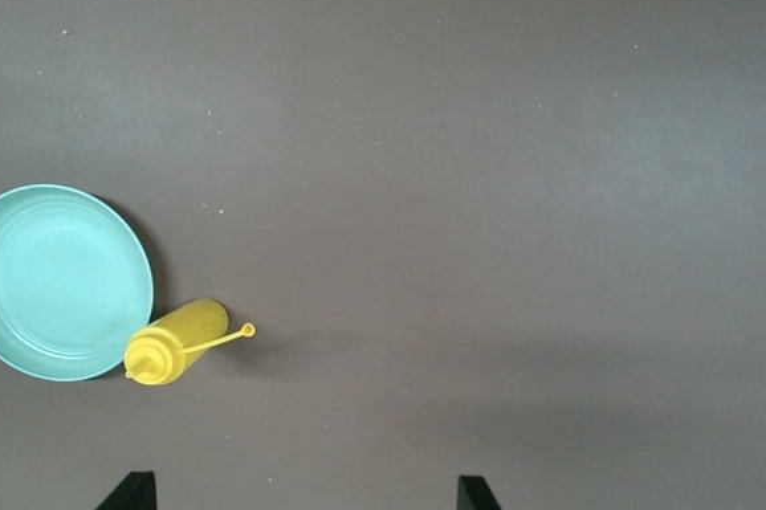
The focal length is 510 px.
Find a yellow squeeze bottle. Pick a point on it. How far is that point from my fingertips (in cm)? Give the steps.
Where the fingertips would meet: pixel (311, 487), depth ≈ 16.4 cm
Yellow squeeze bottle: pixel (166, 347), depth ≈ 38.9 cm
Forward = object depth − fingertip depth = 38.9 − 16.4 = 22.5 cm
Right of the fingertips ≈ -12.5 cm
Down from the fingertips ≈ -2.4 cm
Distance = √(forward² + right² + down²) = √(22.5² + (-12.5)² + (-2.4)²) = 25.9 cm
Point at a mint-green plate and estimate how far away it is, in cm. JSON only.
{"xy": [54, 281], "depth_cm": 52.6}
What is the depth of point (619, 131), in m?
0.49
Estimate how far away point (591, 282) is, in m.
0.52
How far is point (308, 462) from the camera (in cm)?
56.0
